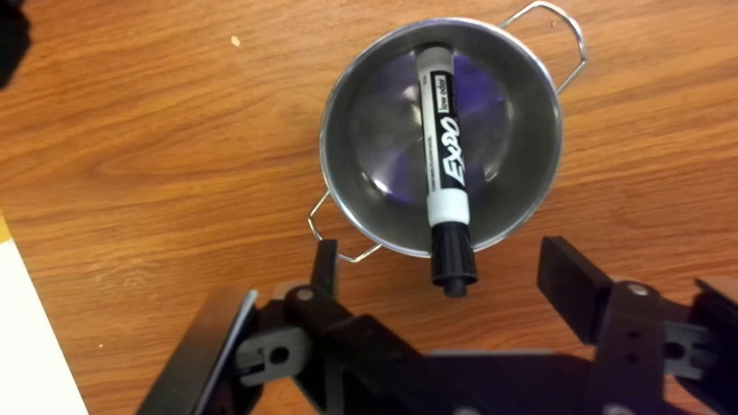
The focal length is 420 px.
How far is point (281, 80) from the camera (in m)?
0.24
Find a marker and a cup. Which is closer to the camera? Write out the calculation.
Marker: at (440, 132), depth ≈ 17.6 cm
Cup: at (345, 138), depth ≈ 22.2 cm
Compare the depths: 17.6 < 22.2
Closer to the camera: marker
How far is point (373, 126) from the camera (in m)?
0.24
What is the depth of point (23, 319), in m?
0.30
